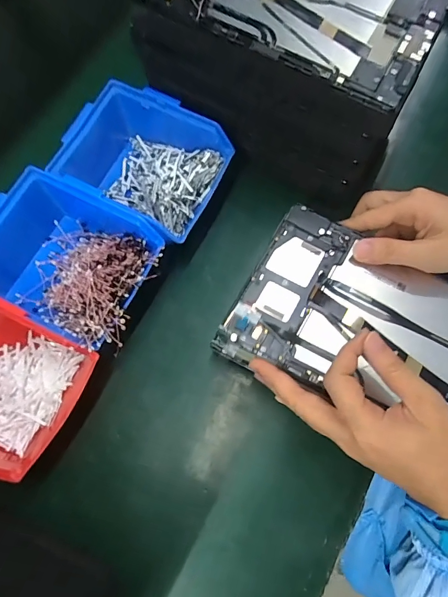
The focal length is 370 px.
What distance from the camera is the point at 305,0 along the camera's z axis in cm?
35.1

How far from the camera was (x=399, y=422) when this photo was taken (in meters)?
0.22

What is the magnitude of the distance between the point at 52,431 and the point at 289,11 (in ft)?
1.33

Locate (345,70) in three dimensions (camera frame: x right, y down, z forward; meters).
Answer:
(0.100, -0.180, 0.313)

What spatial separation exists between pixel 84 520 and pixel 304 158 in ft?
1.29

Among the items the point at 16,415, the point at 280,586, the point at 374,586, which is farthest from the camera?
the point at 374,586

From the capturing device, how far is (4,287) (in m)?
0.39

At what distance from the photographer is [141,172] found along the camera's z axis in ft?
1.39

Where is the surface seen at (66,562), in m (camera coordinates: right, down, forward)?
(-0.128, 0.217, 0.290)

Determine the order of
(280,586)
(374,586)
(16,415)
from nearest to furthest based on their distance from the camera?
(280,586)
(16,415)
(374,586)

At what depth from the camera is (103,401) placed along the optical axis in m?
0.34

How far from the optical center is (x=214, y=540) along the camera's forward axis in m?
0.30

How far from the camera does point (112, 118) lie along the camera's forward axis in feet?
1.43

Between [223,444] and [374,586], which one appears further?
[374,586]

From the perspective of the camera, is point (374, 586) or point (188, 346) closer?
point (188, 346)

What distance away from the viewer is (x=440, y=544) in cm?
21.2

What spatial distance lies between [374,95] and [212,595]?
16.90 inches

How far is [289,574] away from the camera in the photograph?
28.4 centimetres

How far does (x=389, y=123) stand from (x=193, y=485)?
1.156 ft

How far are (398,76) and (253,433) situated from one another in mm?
321

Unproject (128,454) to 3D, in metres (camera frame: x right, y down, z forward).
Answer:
(-0.086, 0.144, 0.330)

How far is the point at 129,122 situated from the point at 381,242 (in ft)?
0.98

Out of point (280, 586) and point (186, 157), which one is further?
point (186, 157)
